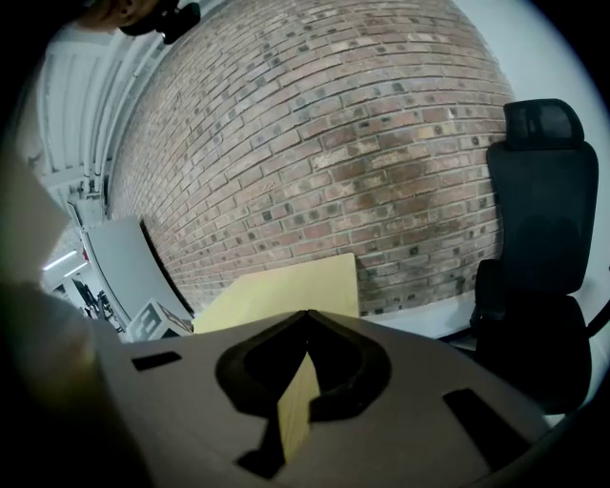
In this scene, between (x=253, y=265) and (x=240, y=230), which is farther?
(x=253, y=265)

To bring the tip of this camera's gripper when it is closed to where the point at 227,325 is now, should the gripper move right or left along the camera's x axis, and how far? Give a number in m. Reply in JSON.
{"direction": "left", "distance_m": 0.234}

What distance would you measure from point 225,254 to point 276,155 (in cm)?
58.0

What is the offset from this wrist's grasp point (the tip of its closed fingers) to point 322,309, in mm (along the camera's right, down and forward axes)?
(46, 113, 215)

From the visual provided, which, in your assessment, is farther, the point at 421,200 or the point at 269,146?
the point at 269,146

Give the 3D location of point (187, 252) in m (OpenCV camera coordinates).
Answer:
(-0.844, 0.088, 0.846)

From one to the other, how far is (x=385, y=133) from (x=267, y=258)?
2.288 feet

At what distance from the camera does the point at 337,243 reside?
1.833 ft

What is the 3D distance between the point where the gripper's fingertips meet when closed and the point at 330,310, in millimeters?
240

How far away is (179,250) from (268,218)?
853 millimetres

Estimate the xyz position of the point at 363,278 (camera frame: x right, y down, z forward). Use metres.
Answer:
(0.250, 0.171, 0.589)

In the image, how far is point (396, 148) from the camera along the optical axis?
0.383 m

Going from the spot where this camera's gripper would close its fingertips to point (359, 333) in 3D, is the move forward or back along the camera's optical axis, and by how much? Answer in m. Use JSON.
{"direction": "back", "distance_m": 0.038}

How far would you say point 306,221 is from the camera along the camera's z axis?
1.830 ft

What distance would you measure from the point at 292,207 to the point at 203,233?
0.580m

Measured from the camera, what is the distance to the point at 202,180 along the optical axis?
603mm

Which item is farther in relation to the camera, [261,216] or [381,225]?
[261,216]

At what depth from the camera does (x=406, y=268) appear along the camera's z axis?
522 mm

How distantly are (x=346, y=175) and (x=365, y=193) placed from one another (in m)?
0.091

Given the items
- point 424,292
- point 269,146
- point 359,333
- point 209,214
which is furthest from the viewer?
point 209,214

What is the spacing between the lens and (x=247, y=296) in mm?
505

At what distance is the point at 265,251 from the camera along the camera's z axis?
660 mm

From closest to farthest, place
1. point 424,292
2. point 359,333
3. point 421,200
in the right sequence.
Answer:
1. point 359,333
2. point 421,200
3. point 424,292

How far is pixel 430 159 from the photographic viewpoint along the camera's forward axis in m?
0.361

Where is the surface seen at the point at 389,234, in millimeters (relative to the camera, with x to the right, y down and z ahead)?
(312, -18, 495)

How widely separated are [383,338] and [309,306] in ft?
1.027

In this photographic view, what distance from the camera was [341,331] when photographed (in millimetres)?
72
